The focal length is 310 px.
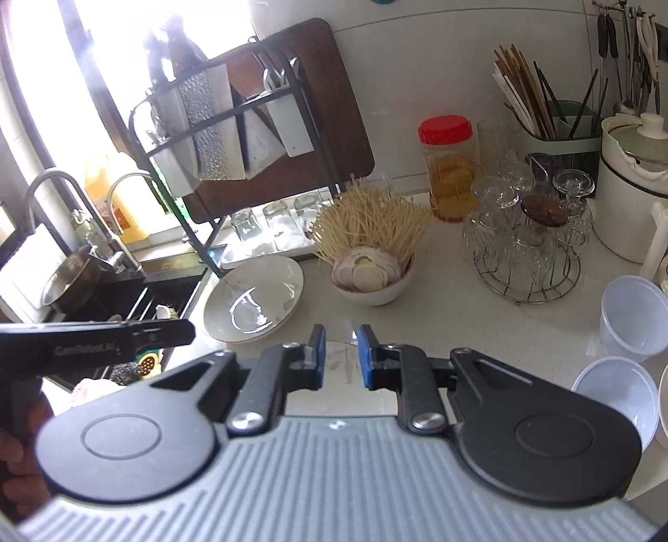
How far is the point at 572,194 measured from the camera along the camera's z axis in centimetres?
31.3

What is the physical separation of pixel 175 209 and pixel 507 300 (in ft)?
1.850

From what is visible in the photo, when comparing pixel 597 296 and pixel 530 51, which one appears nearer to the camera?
pixel 597 296

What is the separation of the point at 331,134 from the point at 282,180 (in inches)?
5.02

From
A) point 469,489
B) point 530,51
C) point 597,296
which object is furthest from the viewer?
point 530,51

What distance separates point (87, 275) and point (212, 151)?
0.727 metres

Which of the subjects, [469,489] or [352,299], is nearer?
[469,489]

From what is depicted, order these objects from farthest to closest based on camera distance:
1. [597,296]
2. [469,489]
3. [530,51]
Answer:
1. [530,51]
2. [597,296]
3. [469,489]

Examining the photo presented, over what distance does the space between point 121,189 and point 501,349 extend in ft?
3.146

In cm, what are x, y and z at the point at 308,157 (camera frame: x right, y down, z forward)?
(-5.1, -16.9, 51.5)

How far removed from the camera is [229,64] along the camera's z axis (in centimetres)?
36.7

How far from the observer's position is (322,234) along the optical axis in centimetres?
43.9

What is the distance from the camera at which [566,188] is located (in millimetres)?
316

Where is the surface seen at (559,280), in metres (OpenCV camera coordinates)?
(0.316, 0.036, 0.359)

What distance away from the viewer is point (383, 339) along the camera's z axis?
1.295ft

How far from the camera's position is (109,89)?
0.624m

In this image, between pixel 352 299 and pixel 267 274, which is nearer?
pixel 352 299

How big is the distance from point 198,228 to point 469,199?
59.5cm

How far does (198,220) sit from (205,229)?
0.103 feet

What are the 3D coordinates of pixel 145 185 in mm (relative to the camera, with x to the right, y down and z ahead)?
(-601, -218, 815)

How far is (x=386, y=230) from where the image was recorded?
1.356 feet

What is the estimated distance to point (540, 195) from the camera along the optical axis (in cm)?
30.5

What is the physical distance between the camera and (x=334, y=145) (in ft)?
1.640
